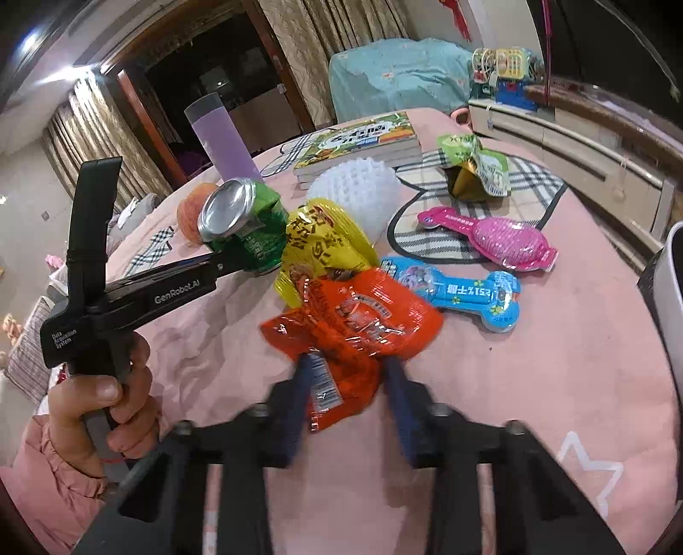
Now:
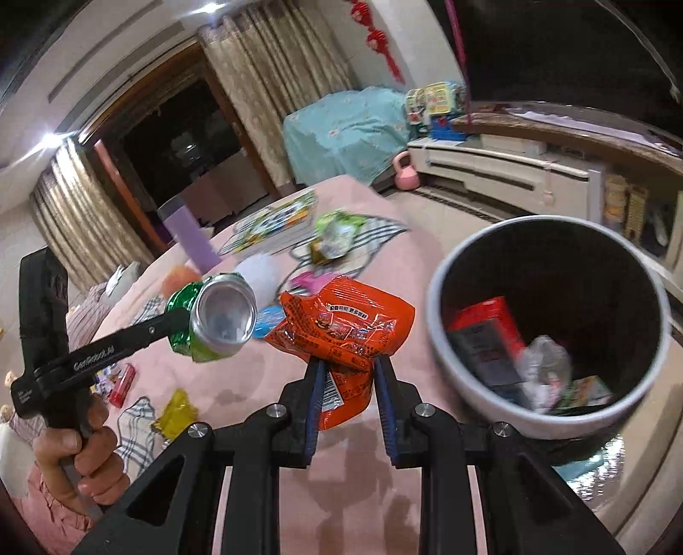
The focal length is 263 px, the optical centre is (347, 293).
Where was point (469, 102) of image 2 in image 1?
[548, 74]
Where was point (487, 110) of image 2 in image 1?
[561, 87]
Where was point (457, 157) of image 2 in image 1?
[525, 126]
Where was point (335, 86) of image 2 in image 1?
[390, 33]
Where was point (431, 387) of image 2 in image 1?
[669, 426]
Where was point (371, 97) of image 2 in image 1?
[432, 47]
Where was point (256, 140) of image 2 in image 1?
[298, 76]
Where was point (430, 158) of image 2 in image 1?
[492, 120]
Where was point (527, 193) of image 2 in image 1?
[597, 183]
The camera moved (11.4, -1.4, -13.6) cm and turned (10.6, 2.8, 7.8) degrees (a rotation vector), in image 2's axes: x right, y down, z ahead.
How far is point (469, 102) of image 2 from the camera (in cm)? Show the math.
Same point in image 1: (548, 74)
Lens distortion: too large to triangulate
Depth ≈ 88.0 cm
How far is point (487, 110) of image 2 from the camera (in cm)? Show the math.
Same point in image 1: (561, 87)
Lens distortion: too large to triangulate
Depth ≈ 94.5 cm
